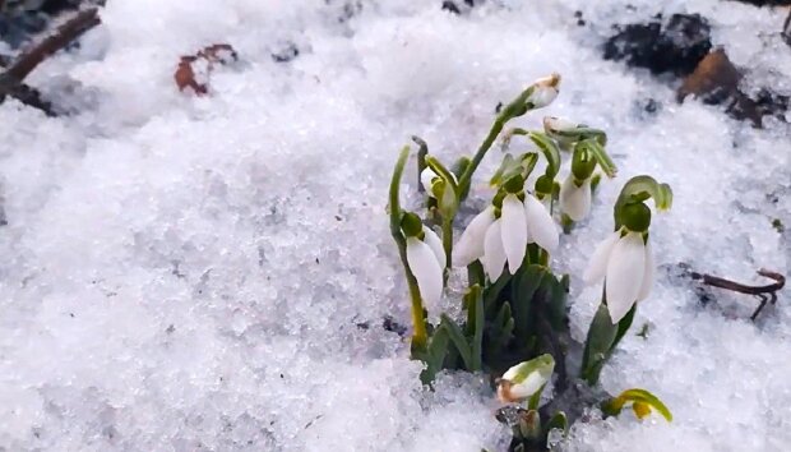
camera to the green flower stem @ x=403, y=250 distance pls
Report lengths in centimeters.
I'd say 35 cm.
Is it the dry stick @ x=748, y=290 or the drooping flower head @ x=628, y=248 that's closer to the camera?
The drooping flower head is closest.
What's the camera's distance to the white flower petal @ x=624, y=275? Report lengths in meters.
Somewhere near 0.33 m.
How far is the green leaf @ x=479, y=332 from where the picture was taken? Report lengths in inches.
The camera is 14 in from the green leaf @ x=479, y=332.
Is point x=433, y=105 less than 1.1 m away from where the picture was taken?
Yes
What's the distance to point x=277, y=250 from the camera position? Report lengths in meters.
0.42 m.
